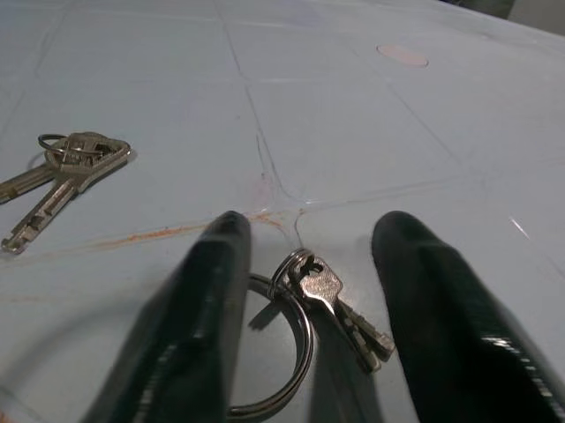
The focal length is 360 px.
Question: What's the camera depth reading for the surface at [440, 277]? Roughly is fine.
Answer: roughly 7 cm

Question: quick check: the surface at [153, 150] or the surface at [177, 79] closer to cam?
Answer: the surface at [153, 150]

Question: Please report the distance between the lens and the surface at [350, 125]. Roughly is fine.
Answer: roughly 20 cm

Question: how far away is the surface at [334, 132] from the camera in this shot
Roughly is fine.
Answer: roughly 19 cm

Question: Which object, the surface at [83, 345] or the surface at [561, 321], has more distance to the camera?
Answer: the surface at [561, 321]

